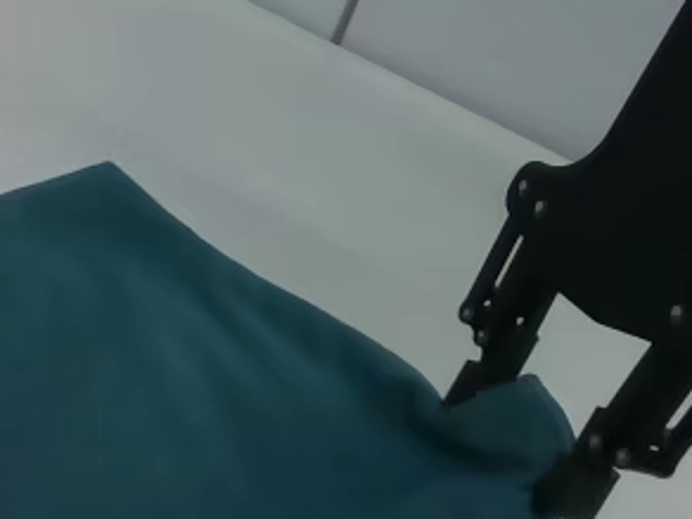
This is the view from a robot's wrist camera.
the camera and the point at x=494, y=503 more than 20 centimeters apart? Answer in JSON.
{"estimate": true}
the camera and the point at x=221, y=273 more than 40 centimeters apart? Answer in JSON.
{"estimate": true}
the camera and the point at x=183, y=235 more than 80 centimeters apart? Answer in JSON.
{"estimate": false}
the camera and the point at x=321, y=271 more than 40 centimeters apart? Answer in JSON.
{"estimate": true}
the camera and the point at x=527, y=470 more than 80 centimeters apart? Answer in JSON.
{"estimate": false}
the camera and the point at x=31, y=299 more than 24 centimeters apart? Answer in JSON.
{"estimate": true}
